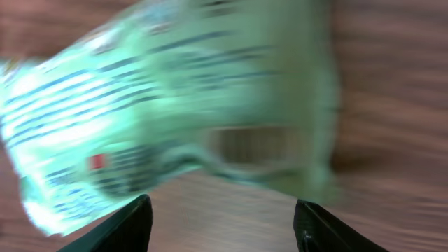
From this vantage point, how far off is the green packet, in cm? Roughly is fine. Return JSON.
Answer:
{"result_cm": 8}
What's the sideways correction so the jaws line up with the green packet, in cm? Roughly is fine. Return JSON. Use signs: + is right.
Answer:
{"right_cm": -1}
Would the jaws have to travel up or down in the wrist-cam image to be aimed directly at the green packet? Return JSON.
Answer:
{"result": "up"}
